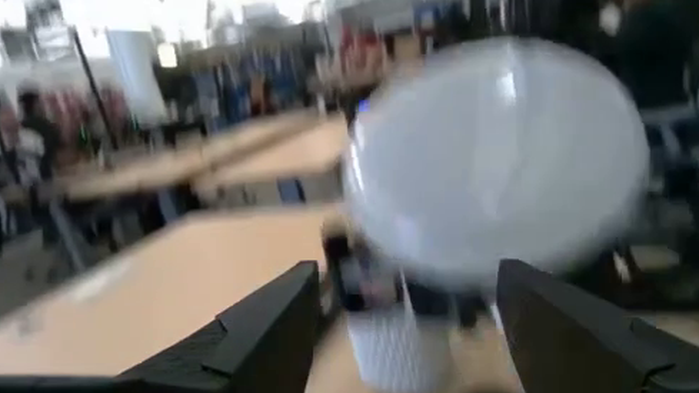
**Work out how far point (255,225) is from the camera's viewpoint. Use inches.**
It's roughly 53.9 inches from the lens.

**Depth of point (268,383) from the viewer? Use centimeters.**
It's roughly 6.8 centimeters from the lens.

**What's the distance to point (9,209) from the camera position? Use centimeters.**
Close to 337.7 centimeters.

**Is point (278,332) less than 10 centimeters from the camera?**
yes

